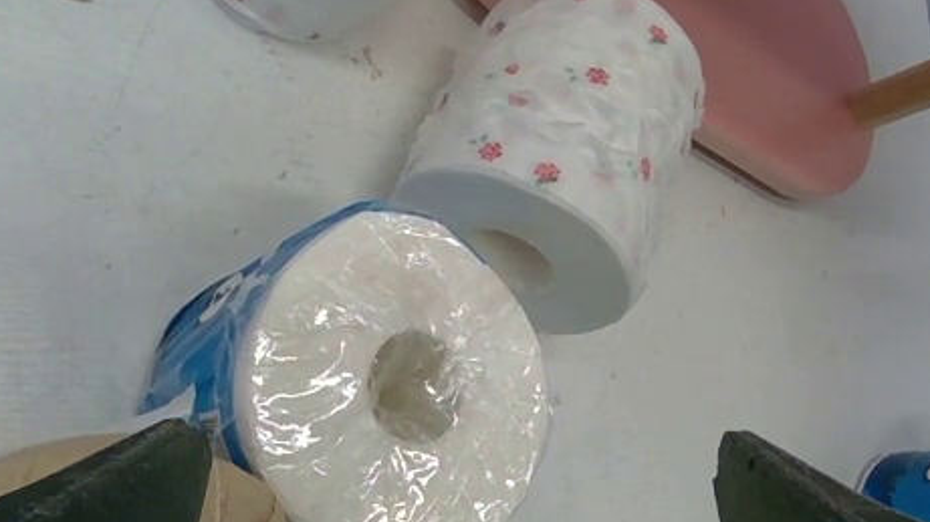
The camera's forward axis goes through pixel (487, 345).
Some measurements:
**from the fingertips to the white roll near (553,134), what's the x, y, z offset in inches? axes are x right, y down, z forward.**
(1.2, -3.8, 6.9)

